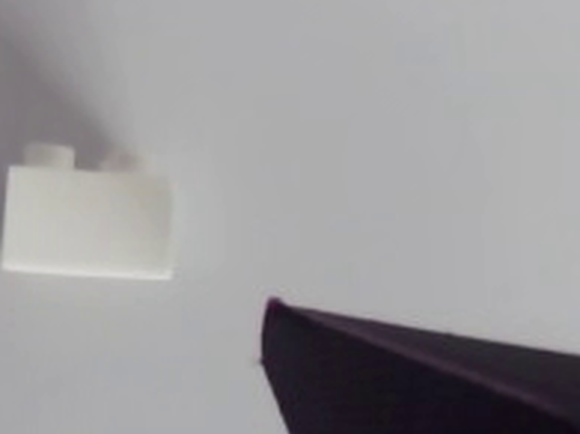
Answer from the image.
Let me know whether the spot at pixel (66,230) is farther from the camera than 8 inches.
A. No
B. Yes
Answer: A
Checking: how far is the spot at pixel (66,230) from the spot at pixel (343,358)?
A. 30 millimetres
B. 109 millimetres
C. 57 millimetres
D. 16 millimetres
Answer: C
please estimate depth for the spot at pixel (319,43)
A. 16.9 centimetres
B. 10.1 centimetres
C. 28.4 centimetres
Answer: A
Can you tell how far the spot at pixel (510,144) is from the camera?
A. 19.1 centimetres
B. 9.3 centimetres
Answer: A
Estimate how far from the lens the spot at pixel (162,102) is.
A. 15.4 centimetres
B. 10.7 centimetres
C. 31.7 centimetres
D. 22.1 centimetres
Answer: A
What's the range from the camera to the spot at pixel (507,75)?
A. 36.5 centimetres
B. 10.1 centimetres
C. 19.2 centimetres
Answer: C
